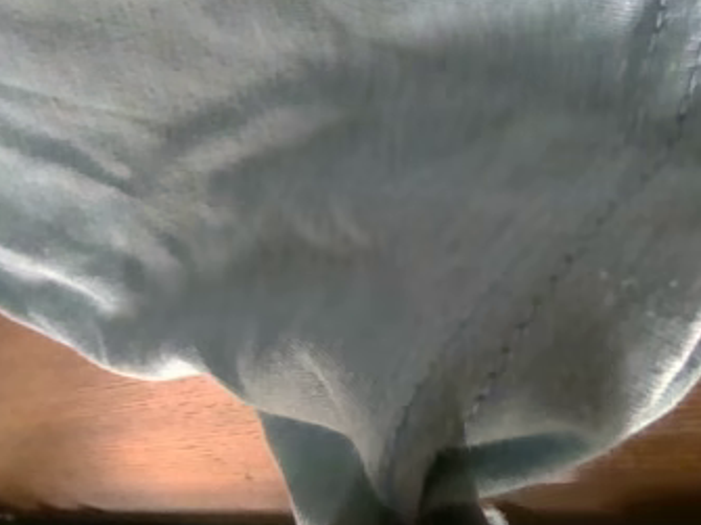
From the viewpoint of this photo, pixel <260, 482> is 0.253 m away.
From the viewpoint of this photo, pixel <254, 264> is 0.155 m away.
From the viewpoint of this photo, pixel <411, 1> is 0.101 m away.
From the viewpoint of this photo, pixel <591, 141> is 0.104 m away.
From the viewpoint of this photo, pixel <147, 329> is 0.182 m away.
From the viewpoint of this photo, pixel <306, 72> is 0.117 m away.
